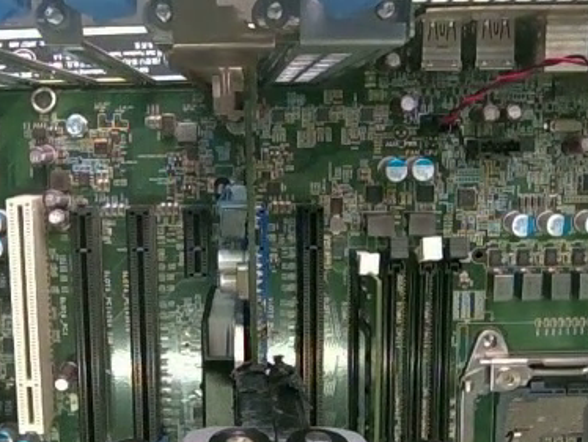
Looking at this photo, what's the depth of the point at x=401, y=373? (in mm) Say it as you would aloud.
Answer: Two hundred thirty-nine millimetres.
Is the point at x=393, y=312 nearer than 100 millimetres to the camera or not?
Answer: No.
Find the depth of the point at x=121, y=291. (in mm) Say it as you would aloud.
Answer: Two hundred twenty-six millimetres.
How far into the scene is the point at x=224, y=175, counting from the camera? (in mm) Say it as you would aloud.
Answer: Two hundred twenty-four millimetres.
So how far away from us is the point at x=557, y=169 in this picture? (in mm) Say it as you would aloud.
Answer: Two hundred thirty-four millimetres.
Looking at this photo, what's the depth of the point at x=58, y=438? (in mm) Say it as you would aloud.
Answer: Two hundred thirty millimetres.
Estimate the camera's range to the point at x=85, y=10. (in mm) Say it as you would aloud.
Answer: One hundred two millimetres.
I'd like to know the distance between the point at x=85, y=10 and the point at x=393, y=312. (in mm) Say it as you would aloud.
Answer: One hundred sixty-six millimetres.
